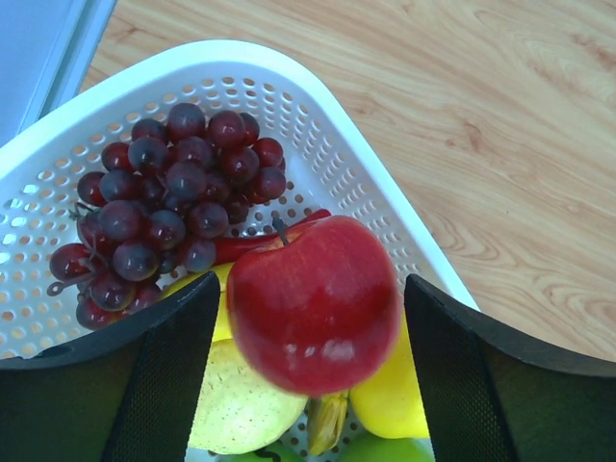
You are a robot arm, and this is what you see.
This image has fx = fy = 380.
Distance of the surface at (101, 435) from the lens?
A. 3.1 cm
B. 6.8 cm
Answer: B
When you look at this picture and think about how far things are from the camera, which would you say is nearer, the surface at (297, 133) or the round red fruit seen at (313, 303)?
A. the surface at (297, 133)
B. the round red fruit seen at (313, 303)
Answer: B
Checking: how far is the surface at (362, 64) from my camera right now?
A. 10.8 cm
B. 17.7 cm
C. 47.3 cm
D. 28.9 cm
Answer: D
